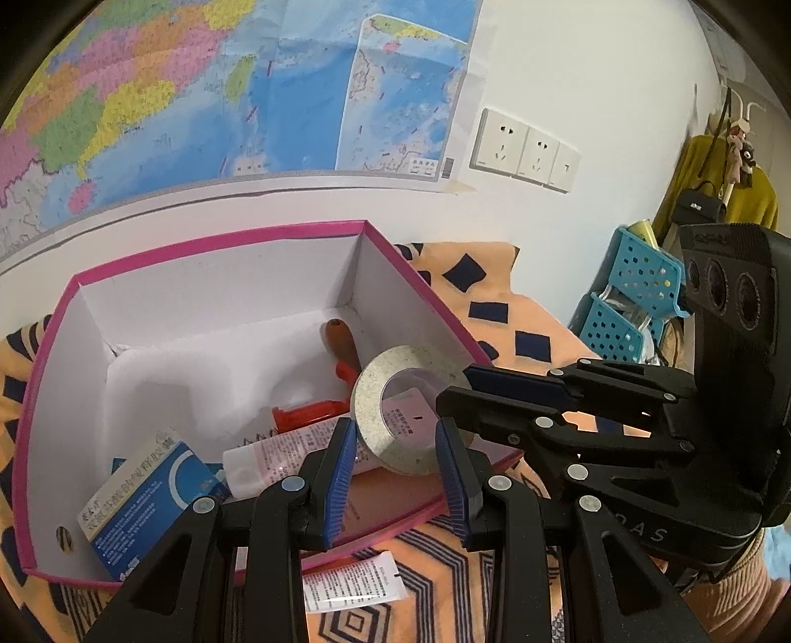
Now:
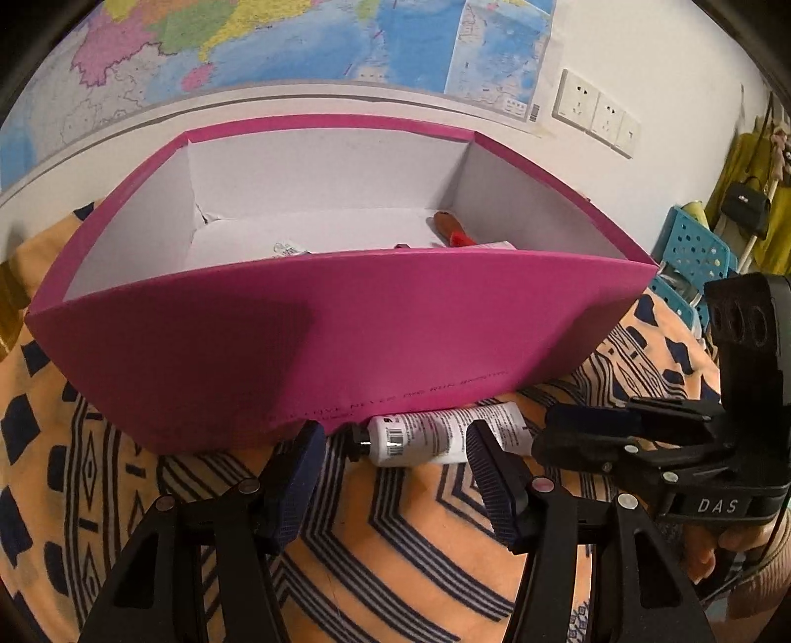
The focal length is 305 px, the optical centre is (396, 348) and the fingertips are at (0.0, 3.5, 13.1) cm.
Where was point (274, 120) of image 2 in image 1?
[152, 253]
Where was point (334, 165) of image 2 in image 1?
[219, 287]
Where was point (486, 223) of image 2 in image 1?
[378, 328]
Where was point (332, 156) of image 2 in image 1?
[214, 278]
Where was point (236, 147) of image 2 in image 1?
[124, 284]
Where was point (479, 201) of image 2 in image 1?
[372, 302]
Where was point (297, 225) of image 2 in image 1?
[197, 351]
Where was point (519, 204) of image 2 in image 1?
[405, 315]
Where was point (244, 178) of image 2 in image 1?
[139, 312]
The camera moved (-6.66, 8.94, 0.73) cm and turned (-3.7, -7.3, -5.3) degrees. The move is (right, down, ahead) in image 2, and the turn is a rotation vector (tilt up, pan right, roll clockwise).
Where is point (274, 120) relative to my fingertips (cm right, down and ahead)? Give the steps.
In image 1: (152, 253)
Lens distortion: too large to triangulate
Depth ≈ 19.4 cm
Right of the camera ≈ -10.7 cm
Down from the camera ≈ -19.8 cm
From the fingertips = (right, down, depth) - fingertips = (-10.7, -19.8, 19.4) - (0.0, 3.5, 13.1) = (-10.7, -23.3, 6.3) cm
Would closing now pinch that exact spot? no
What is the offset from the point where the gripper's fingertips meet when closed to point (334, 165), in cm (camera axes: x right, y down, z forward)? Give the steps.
In image 1: (219, 287)
Lens distortion: too large to triangulate
Depth ≈ 25.0 cm
Right of the camera ≈ -6.0 cm
Down from the camera ≈ -17.5 cm
From the fingertips = (right, down, depth) - fingertips = (-6.0, -17.5, 25.0) - (0.0, 3.5, 13.1) = (-6.0, -21.0, 11.9) cm
Would closing now pinch that exact spot? no
